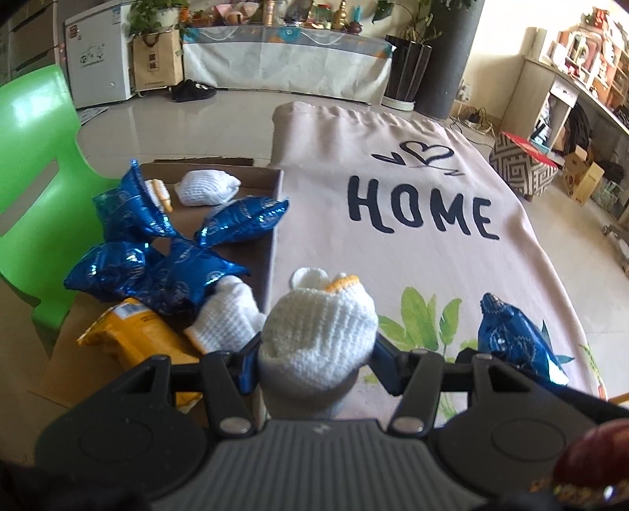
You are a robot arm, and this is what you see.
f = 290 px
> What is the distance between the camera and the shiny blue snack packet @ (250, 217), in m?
0.27 m
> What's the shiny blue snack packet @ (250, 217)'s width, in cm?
4 cm
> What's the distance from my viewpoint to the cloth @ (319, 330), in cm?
11 cm
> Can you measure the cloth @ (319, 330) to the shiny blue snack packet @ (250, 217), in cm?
19 cm
